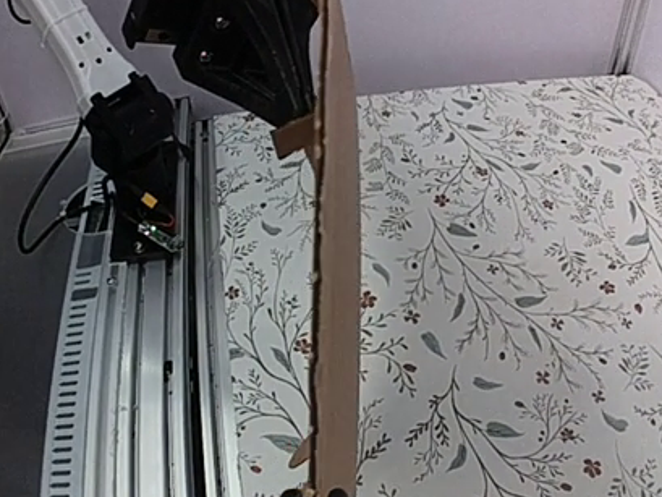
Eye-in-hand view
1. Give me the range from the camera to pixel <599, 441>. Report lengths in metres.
Roughly 0.409 m from the viewpoint.
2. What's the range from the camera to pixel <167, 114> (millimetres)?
536 mm.
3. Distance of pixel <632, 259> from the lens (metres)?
Estimated at 0.541 m.
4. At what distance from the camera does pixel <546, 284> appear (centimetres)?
52.5 cm from the camera.
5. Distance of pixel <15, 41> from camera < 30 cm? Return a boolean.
false
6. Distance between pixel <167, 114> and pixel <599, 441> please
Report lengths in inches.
roughly 20.1 in
